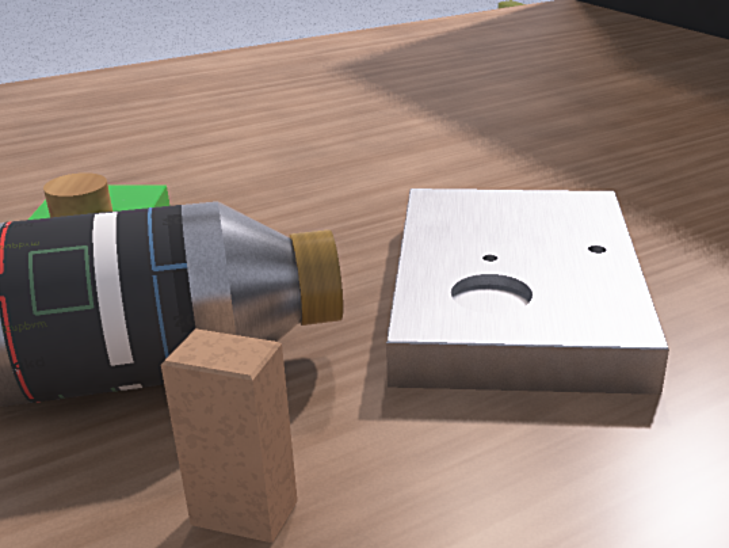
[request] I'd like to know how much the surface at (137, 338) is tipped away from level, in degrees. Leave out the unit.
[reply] 86
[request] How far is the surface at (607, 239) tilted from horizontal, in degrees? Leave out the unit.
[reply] 1
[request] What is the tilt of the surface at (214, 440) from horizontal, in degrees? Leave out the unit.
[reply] 90
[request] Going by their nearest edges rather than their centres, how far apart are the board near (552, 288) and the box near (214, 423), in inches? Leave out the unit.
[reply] 2.3
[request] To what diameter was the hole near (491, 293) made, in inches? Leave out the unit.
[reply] 1.1
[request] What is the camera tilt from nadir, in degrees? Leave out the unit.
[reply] 62
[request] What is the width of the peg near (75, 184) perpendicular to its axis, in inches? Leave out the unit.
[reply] 1.0
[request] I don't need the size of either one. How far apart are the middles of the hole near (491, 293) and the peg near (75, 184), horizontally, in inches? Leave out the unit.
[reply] 6.9
